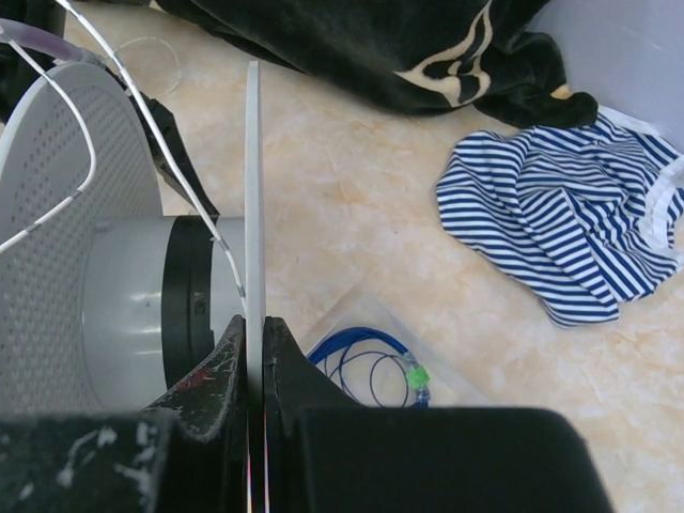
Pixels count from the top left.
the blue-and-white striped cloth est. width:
213 mm
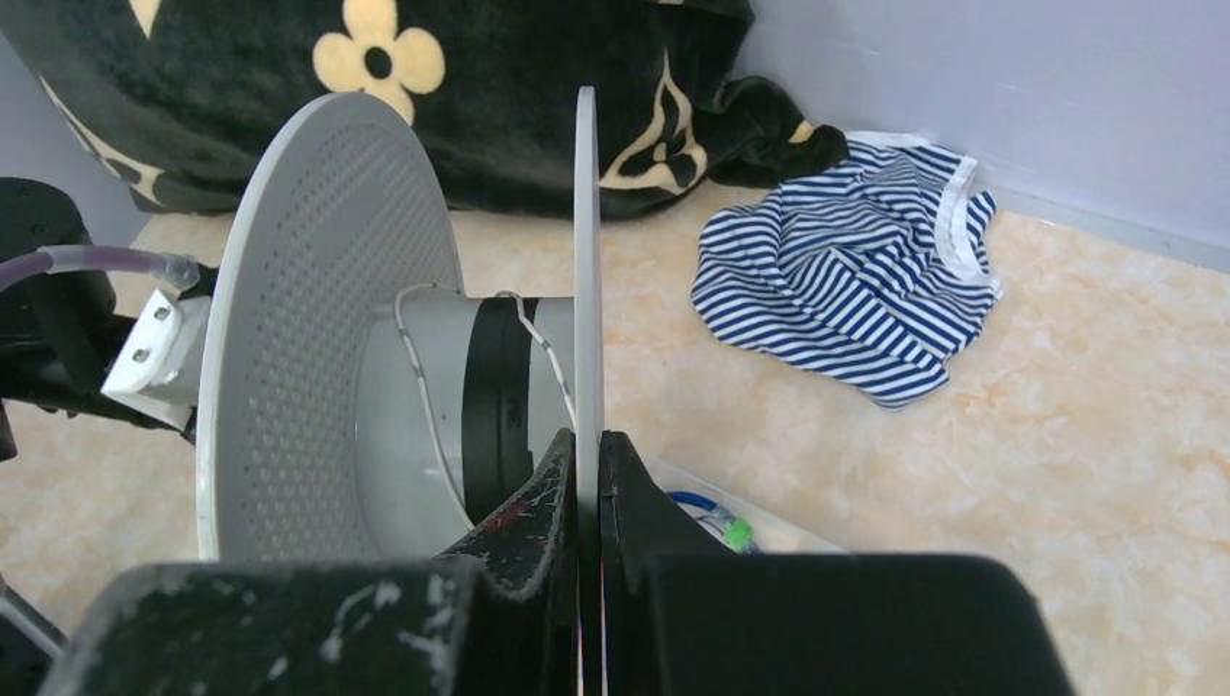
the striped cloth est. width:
211 mm
